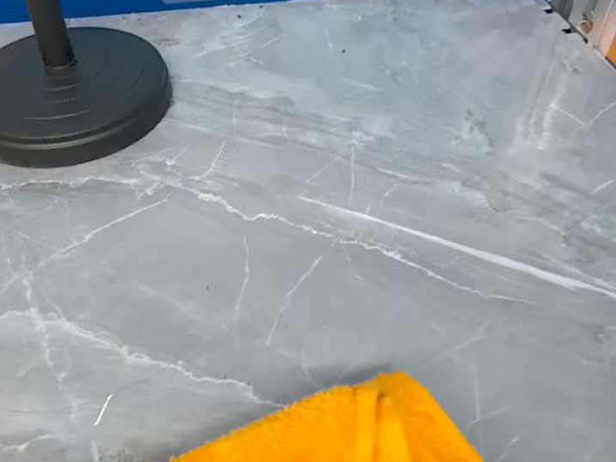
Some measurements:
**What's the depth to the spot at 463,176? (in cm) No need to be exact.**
29

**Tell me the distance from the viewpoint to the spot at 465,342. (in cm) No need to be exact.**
22

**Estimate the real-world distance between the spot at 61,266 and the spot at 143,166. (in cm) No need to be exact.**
7

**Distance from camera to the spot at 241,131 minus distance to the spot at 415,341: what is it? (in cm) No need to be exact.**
9

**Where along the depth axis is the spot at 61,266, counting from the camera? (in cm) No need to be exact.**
24

